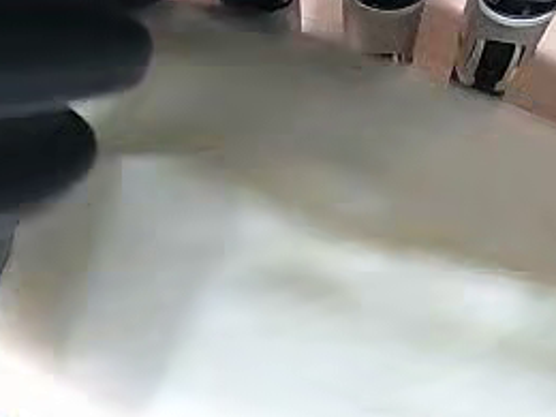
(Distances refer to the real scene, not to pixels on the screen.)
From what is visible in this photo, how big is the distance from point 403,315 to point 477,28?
60mm

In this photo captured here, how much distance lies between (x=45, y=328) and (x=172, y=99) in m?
0.041

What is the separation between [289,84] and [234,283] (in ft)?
0.139

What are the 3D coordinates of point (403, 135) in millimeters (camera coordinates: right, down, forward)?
(23, -13, 131)

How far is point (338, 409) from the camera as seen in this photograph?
0.110 metres

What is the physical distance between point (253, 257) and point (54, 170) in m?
0.041

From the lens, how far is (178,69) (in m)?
0.123

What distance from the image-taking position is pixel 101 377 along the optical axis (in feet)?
0.342

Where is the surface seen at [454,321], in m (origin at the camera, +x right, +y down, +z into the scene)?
(0.029, 0.018, 0.110)

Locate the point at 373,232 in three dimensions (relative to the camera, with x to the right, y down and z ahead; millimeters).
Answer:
(15, 4, 108)

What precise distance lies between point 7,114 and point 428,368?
75mm

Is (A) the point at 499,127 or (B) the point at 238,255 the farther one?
(A) the point at 499,127

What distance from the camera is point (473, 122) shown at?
0.143 metres

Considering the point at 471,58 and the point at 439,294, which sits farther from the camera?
the point at 471,58

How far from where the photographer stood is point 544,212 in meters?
0.130

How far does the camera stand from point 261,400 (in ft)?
0.355

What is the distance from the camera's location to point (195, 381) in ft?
0.350

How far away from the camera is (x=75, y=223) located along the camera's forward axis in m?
0.104

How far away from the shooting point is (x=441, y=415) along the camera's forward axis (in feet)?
0.368

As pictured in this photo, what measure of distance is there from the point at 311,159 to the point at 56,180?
2.10 inches
